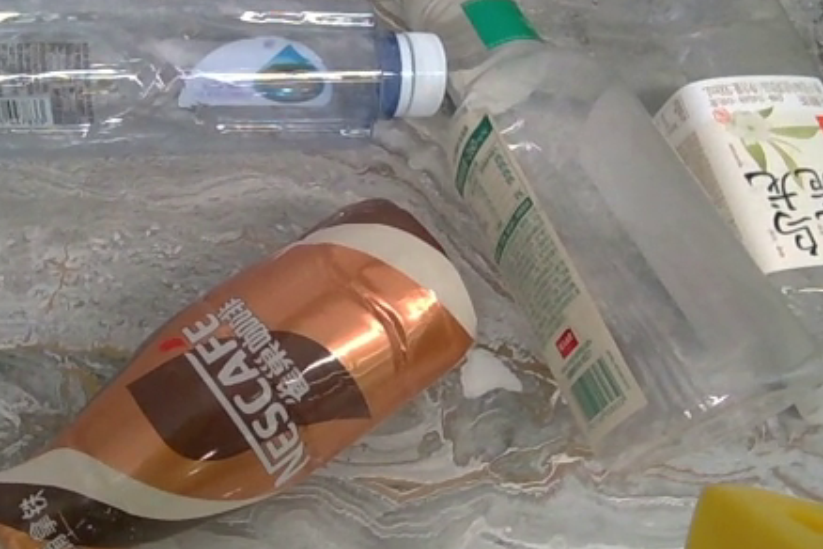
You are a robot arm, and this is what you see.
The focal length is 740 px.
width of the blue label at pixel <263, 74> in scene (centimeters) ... 2.2
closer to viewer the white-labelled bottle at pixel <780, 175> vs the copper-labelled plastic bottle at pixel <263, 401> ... copper-labelled plastic bottle
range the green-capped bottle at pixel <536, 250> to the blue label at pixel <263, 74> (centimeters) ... 10.9
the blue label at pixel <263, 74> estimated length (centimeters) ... 4.7
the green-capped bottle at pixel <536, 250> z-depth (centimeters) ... 23.3
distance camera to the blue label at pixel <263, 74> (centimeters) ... 25.6
